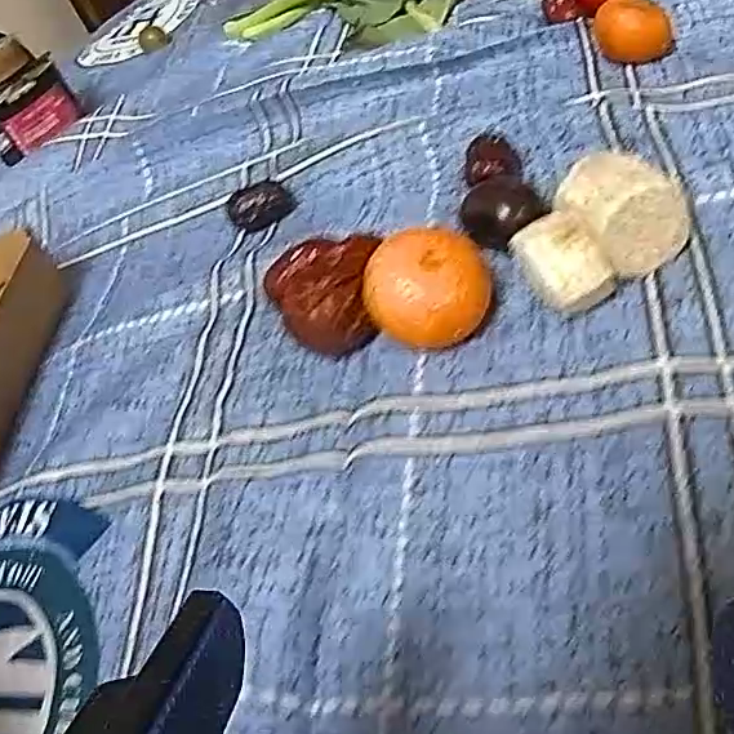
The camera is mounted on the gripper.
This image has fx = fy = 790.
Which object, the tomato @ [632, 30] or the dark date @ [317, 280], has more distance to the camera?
The tomato.
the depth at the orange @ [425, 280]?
21.8 centimetres.
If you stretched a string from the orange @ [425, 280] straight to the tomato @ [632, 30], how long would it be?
15.9 centimetres.
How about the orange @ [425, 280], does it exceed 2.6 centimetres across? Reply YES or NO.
YES.
